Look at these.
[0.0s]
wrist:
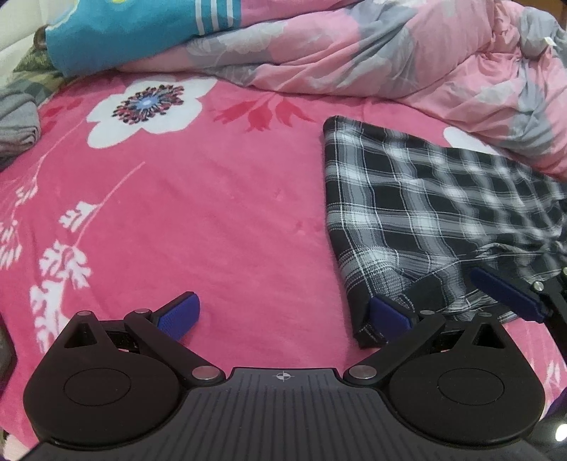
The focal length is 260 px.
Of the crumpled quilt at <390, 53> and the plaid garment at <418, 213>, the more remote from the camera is the crumpled quilt.
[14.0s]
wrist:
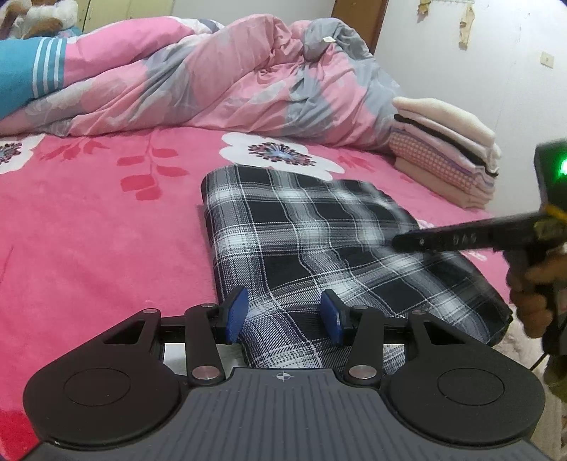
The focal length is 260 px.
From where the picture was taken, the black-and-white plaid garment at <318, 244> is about 8 inches away.
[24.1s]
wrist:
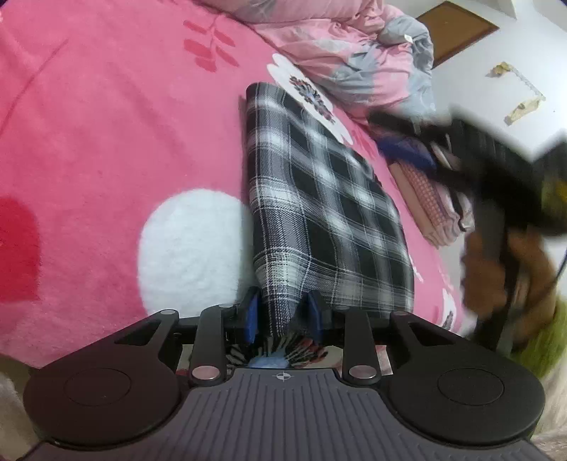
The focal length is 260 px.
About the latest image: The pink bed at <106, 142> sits 5 inches from the camera.
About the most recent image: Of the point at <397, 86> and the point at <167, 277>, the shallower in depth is the point at <167, 277>.
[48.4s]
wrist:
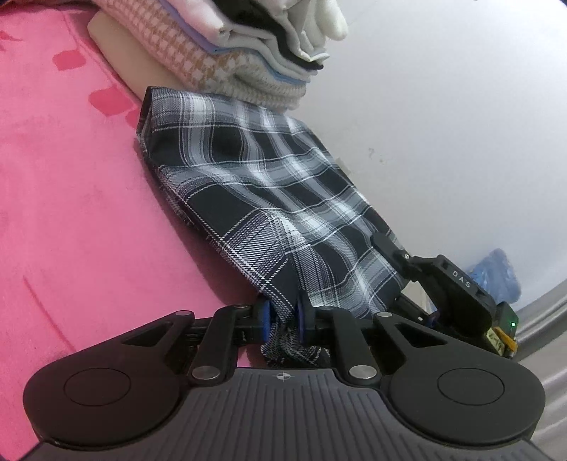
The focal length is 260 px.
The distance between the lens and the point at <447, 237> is 40 inches.
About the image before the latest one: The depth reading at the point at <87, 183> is 4 inches.
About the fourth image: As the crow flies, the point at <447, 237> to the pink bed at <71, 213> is 49 inches.
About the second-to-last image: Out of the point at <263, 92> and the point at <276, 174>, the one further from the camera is the point at <263, 92>.
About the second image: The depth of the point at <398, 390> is 2 inches.
